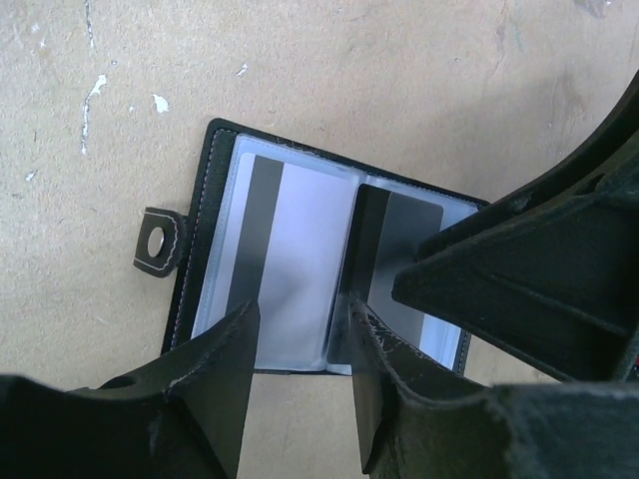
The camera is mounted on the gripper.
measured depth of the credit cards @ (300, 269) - 17.3 centimeters
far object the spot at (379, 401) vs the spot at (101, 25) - The spot at (101, 25)
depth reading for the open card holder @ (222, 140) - 15.7 centimeters
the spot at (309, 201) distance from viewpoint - 17.2 centimeters
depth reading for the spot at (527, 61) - 22.8 centimeters
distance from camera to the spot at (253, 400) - 17.9 centimeters
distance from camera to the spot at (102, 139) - 14.6 centimeters
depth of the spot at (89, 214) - 14.6 centimeters
